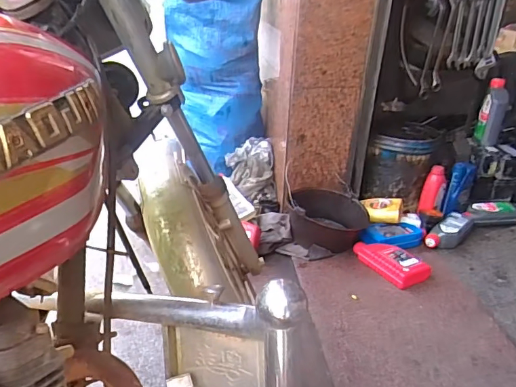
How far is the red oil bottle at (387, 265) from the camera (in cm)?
144.9
